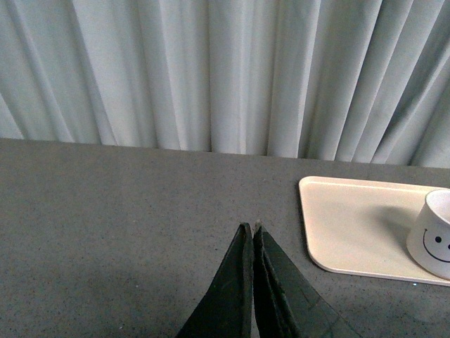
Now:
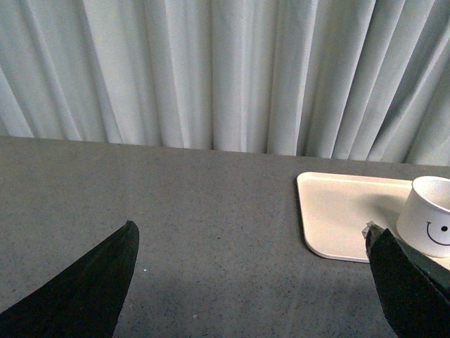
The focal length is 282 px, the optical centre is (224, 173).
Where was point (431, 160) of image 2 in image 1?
[439, 163]
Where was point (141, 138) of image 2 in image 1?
[136, 139]
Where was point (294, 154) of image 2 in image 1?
[295, 156]
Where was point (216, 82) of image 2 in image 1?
[213, 82]
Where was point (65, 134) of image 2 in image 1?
[57, 135]
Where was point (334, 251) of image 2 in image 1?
[339, 265]
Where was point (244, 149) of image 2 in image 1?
[243, 151]
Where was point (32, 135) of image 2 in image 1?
[22, 137]
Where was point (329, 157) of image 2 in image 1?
[332, 159]
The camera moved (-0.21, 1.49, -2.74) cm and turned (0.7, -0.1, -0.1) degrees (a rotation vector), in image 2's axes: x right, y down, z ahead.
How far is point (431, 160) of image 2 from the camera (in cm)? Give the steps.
Same point in image 1: (439, 163)
Lens distortion: small
Without the rotation = (439, 163) rotated by (-0.7, 0.1, 0.1) degrees = (440, 167)
Shift in x = 440 - 431 = 9 px, too small to triangulate
Estimated depth ≈ 64.7 cm
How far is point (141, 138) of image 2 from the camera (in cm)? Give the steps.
Same point in image 1: (136, 139)
Lens distortion: small
Without the rotation = (136, 139) rotated by (-0.7, 0.1, 0.1) degrees = (137, 142)
Shift in x = 137 - 141 = -4 px, too small to triangulate
Estimated depth ≈ 72.2 cm
